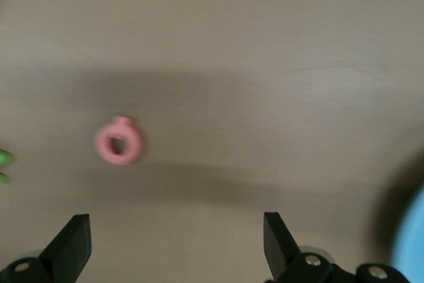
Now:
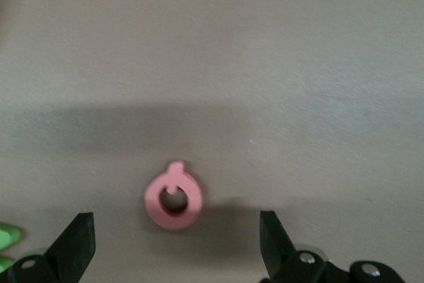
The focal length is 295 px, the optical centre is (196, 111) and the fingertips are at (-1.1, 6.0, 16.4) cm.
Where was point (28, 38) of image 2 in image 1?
[21, 10]
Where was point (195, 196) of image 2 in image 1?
[137, 143]
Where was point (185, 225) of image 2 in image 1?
[126, 162]
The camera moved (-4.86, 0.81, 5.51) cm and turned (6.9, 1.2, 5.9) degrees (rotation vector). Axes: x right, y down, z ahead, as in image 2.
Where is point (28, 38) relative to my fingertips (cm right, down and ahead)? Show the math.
Same point in image 1: (21, 10)
Lens distortion: small
With the camera's turn undone = (21, 10) rotated by (-6.9, -1.2, -5.9) degrees = (10, 65)
Shift in y = 65 - 38 = 27 px
Pixels from centre = 65 - 111 = -46 px
Depth = (focal length * move down - pixels from centre * move ahead) / shift = (295 * 0.81 - (-46) * 5.51) / 27 = (238.95 - (-253.46)) / 27 = 492.41 / 27 = 18.2 cm
Right of the camera ≈ -10.5 cm
Down from the camera ≈ -4.6 cm
From the fingertips = (right, down, depth) - fingertips = (-10.5, -4.6, 18.2) - (-1.1, 6.0, 16.4) = (-9.4, -10.6, 1.8) cm
Would closing now pinch that exact spot? no
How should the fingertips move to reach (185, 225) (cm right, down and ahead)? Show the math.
Same point in image 1: (126, 162)
Lens distortion: small
With the camera's turn undone = (126, 162) rotated by (-6.9, -1.2, -5.9) degrees = (125, 207)
Shift in x = 125 - 185 = -60 px
Pixels from centre = 125 - 196 = -71 px
Depth = (focal length * move right - pixels from centre * move ahead) / shift = (295 * (-4.86) - (-71) * 5.51) / (-60) = (-1433.7 - (-391.21)) / (-60) = -1042.49 / (-60) = 17.4 cm
Right of the camera = (x - centre x) * depth / focal length = (185 - 196) * 17.4 / 295 = -0.6 cm
Down from the camera = (y - centre y) * depth / focal length = (225 - 111) * 17.4 / 295 = 6.7 cm
From the fingertips = (right, down, depth) - fingertips = (-0.6, 6.7, 17.4) - (-1.1, 6.0, 16.4) = (0.5, 0.7, 1.0) cm
Would closing now pinch that exact spot? maybe
